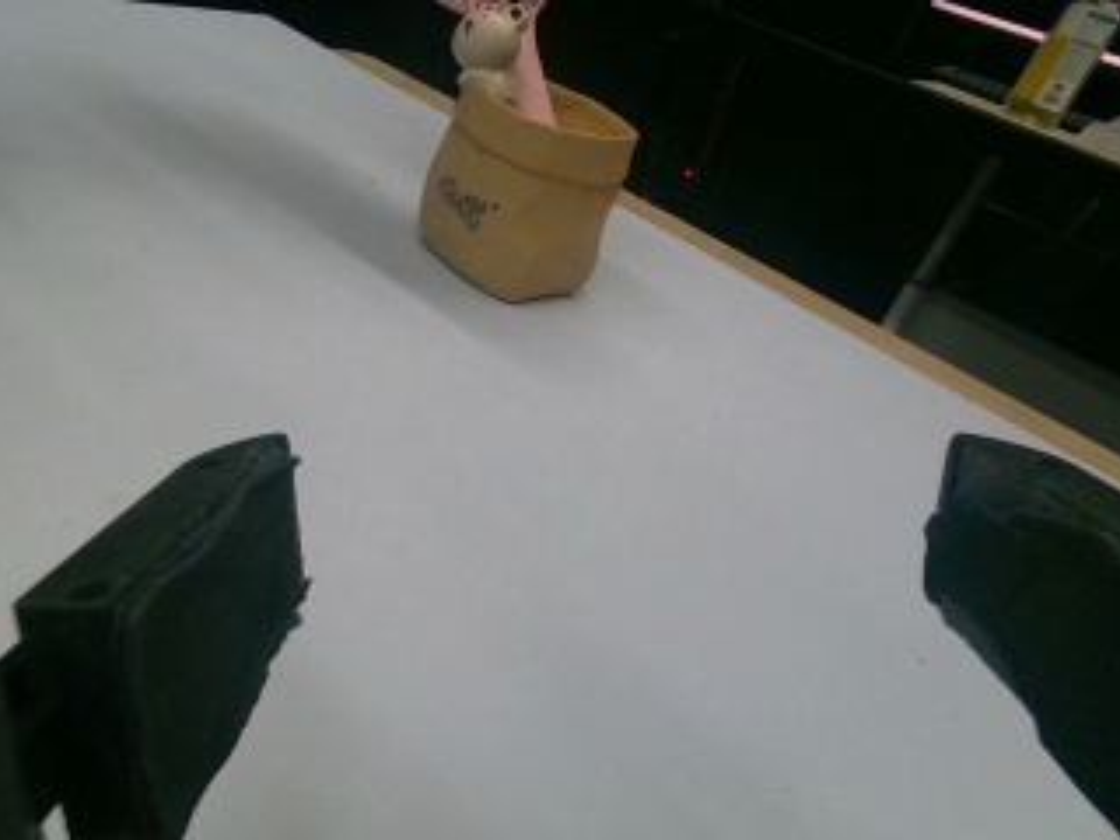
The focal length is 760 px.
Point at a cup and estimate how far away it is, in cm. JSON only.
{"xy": [523, 187], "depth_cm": 30.0}
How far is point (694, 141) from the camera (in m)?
1.887
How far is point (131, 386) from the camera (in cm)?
22.0
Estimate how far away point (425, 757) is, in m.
0.155
